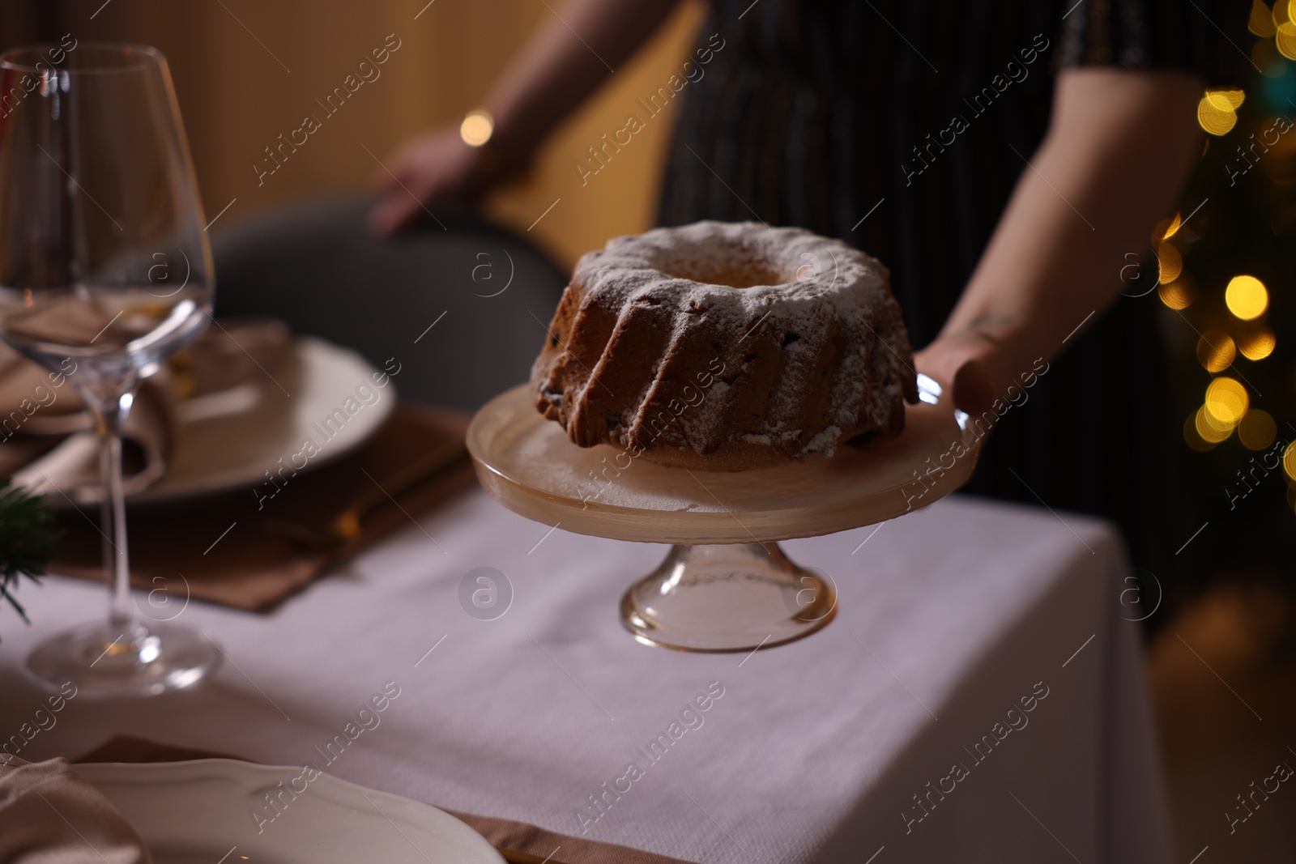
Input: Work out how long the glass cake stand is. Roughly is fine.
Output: Roughly 26 centimetres
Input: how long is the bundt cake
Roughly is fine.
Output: Roughly 20 centimetres
